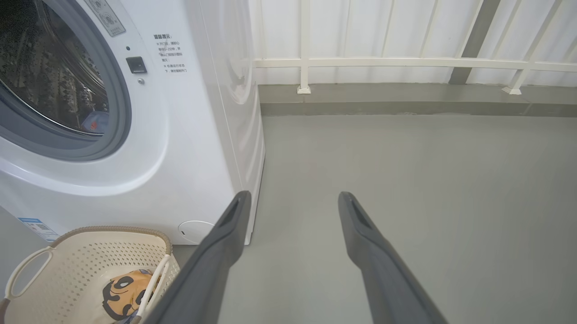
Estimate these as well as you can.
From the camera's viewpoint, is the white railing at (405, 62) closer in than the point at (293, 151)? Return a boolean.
False
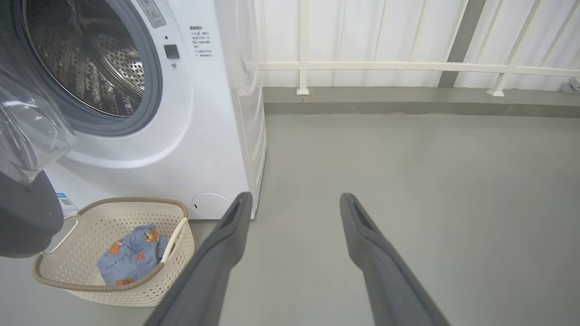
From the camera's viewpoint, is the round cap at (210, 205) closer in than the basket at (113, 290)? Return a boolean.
False
